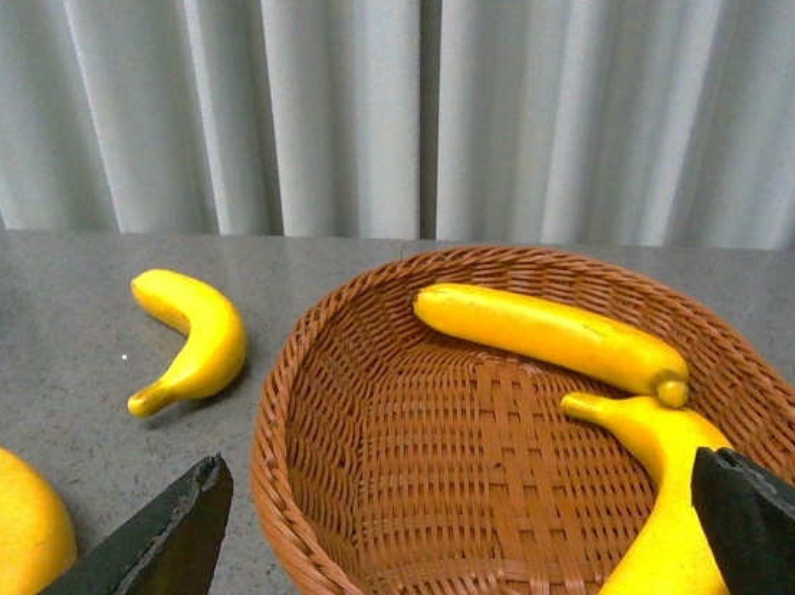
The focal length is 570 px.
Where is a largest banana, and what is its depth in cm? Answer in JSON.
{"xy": [567, 337], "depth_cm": 36.2}
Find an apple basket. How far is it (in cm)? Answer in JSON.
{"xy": [449, 518], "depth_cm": 27.9}
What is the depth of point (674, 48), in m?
0.540
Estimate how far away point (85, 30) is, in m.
0.548
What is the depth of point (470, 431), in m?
0.336
